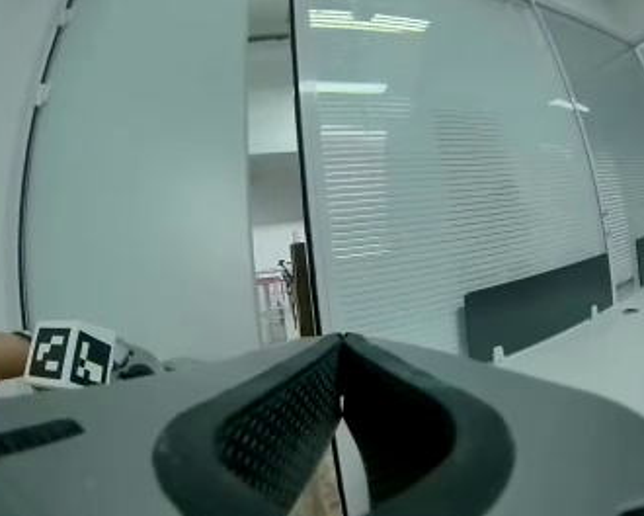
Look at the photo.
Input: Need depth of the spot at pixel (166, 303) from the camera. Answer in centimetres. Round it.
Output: 76 centimetres from the camera.
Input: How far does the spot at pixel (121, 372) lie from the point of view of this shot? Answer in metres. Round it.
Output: It's about 0.30 metres away.
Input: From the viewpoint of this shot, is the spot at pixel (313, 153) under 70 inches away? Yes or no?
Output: Yes
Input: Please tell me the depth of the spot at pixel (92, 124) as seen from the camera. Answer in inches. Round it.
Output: Roughly 28 inches from the viewpoint.
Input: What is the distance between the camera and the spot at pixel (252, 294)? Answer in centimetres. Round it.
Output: Close to 79 centimetres.
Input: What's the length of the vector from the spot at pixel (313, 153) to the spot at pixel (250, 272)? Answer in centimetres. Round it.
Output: Just about 37 centimetres.
